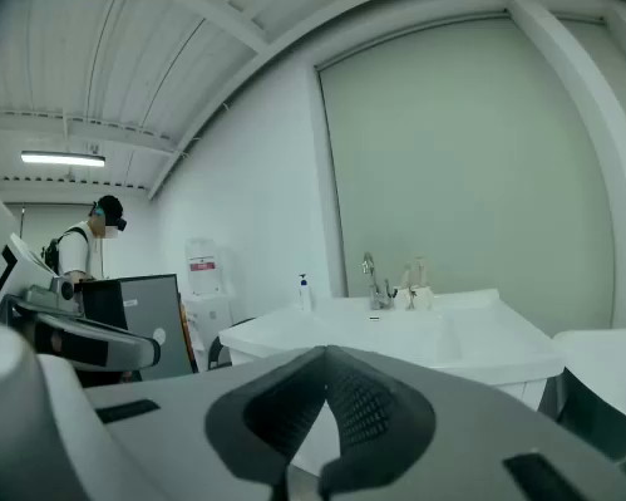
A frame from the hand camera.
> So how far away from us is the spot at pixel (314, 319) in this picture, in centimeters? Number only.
86.2
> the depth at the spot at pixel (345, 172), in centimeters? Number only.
108.2
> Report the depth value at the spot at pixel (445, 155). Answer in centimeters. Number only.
76.3
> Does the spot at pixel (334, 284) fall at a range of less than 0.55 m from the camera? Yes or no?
no
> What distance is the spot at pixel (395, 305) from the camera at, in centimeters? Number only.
71.3
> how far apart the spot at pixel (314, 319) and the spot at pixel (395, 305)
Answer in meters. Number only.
0.379
